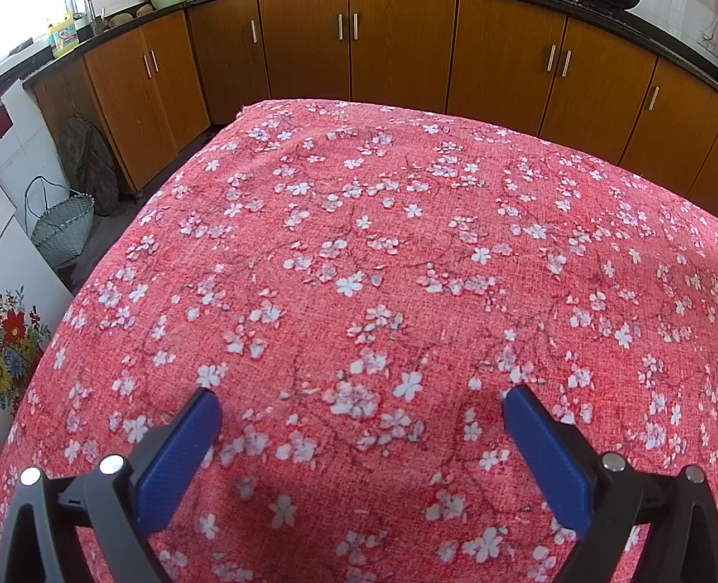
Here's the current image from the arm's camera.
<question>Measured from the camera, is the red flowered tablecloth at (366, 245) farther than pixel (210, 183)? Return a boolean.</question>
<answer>false</answer>
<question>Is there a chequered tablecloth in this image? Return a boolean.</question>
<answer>false</answer>
